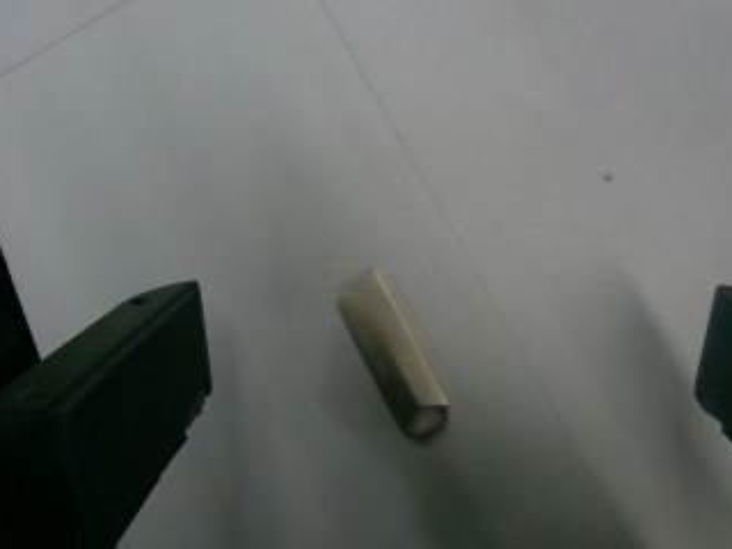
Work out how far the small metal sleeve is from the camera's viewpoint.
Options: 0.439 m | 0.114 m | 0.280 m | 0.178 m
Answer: 0.114 m
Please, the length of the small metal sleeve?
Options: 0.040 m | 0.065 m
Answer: 0.040 m
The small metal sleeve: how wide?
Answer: 0.013 m
